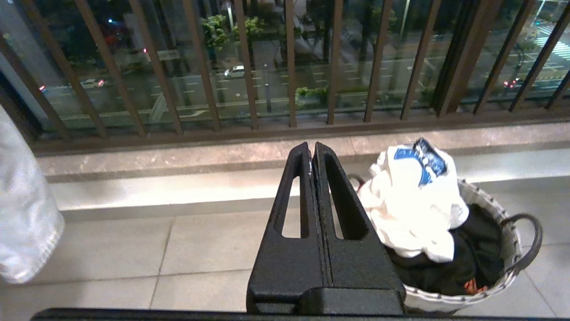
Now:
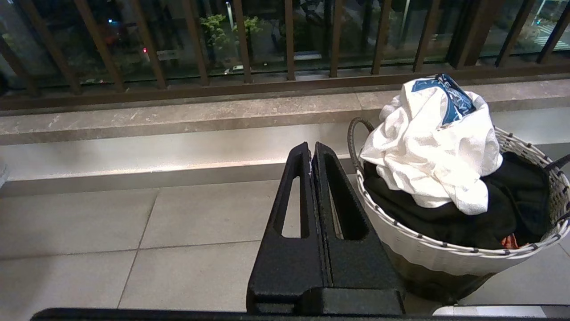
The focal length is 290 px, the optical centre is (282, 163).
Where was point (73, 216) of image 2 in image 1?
[98, 244]
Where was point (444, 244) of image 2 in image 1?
[415, 290]
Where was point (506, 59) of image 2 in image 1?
[483, 106]
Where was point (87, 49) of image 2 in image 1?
[114, 102]
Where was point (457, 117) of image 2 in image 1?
[430, 181]
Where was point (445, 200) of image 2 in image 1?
[418, 251]
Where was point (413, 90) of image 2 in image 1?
[394, 158]
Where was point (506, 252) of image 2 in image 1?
[463, 299]
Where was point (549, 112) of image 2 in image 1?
[520, 153]
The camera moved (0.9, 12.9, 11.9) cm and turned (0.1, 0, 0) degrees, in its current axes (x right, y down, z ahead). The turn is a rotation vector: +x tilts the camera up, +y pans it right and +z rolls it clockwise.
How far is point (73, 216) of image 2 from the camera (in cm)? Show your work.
In image 1: (98, 244)
Lens distortion: small
With the camera's turn undone = (98, 244) rotated by (-0.1, 0, 0) degrees = (98, 245)
Parallax in y = 245 - 216 = 29 px
Pixels from centre = 245 - 163 = 82 px
Depth = (focal length * move down - pixels from centre * move ahead) / parallax = (290 * 12.9 - 82 * 11.9) / 29 = (3741 - 975.8) / 29 = 2765.2 / 29 = 95.4 cm
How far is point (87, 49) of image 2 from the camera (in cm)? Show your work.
In image 1: (114, 102)
Lens distortion: small
With the camera's turn undone = (114, 102) rotated by (-0.1, 0, 0) degrees = (114, 103)
Parallax in y = 103 - 49 = 54 px
Pixels from centre = 103 - 163 = -60 px
Depth = (focal length * move down - pixels from centre * move ahead) / parallax = (290 * 12.9 - (-60) * 11.9) / 54 = (3741 - (-714)) / 54 = 4455 / 54 = 82.5 cm
